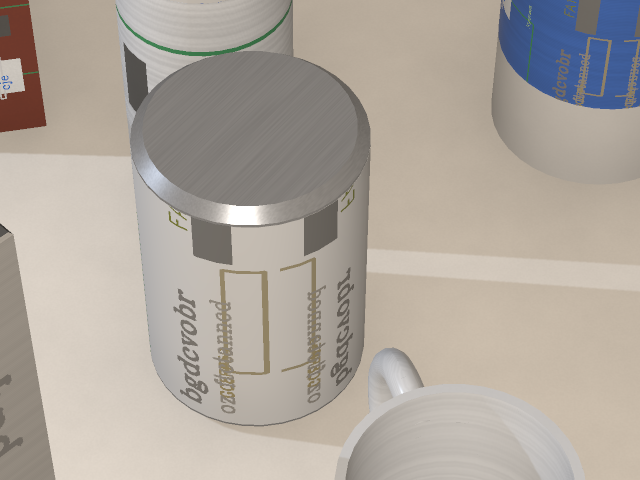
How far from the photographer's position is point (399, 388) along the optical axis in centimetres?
58.8

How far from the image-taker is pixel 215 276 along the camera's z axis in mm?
608

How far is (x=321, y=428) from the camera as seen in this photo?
67.0cm

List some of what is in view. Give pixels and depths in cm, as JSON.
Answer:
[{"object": "can", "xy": [253, 234], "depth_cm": 59.1}]

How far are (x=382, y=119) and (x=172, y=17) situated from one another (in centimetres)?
14.3

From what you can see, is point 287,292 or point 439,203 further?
point 439,203

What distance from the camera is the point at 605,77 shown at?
0.701 meters

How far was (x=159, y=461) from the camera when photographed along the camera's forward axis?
661 millimetres

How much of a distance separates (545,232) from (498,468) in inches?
5.97

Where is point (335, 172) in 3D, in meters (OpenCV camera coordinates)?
(0.005, -0.020, 0.597)

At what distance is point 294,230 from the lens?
59.4 cm

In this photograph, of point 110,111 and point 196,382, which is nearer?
point 196,382

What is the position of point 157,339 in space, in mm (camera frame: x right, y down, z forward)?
(-54, 33, 660)

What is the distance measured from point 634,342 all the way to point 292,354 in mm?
131

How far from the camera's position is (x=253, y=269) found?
60.3cm

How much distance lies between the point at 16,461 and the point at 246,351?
0.427ft

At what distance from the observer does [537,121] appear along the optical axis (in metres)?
0.730

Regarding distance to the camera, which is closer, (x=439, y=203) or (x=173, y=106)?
(x=173, y=106)
